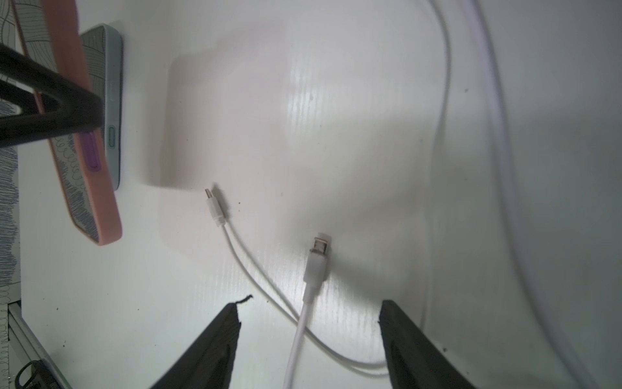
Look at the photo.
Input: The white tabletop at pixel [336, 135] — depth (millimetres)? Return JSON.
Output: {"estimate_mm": 114}
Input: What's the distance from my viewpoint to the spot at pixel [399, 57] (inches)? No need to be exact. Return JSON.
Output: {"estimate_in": 4}
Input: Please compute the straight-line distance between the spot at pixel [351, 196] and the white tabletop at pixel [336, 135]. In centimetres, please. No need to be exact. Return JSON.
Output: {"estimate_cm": 3}
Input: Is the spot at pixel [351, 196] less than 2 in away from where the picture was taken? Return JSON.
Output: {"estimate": false}
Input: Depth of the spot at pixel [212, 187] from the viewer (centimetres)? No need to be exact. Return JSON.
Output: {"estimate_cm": 16}
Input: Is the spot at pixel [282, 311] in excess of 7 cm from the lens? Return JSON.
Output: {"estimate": true}
